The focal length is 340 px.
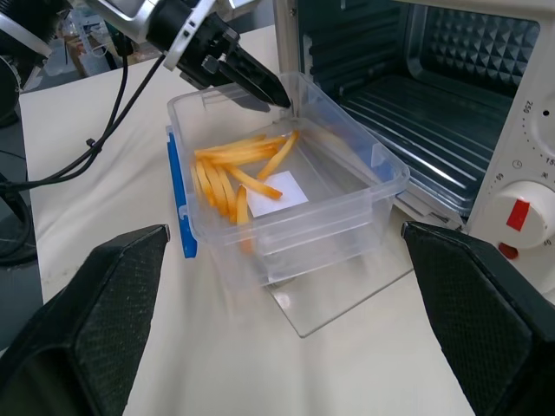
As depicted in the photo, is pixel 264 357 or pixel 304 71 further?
pixel 304 71

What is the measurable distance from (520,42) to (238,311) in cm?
38.5

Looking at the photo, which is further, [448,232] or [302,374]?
[302,374]

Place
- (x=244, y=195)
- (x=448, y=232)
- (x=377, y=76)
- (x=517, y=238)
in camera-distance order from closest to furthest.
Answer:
(x=448, y=232)
(x=517, y=238)
(x=244, y=195)
(x=377, y=76)

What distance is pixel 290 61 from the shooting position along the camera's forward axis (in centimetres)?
35.8

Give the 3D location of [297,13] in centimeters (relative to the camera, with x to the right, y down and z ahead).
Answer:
(2.5, -18.8, 32.9)

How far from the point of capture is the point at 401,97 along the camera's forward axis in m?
0.403

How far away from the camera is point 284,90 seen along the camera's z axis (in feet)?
1.076

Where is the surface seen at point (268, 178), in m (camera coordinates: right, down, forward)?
(-0.004, -0.027, 0.322)

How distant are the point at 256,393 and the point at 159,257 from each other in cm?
15.7

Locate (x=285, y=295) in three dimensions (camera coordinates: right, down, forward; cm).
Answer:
(1.0, 6.7, 26.2)

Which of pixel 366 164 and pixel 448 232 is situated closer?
pixel 448 232

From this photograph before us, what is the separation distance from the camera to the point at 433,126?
1.147 feet

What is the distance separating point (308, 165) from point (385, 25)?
8.28 inches

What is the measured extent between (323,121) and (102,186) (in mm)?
265

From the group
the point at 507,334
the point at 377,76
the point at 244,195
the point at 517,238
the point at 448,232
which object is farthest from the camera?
the point at 377,76

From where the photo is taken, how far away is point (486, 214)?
22.8 centimetres

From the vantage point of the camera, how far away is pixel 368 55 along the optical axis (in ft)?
1.334

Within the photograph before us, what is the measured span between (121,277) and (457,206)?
0.254 meters

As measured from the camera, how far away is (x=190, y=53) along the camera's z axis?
0.273 metres

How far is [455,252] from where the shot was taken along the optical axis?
76 millimetres

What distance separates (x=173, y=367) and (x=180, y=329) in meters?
0.028

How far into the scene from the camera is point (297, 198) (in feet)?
0.988
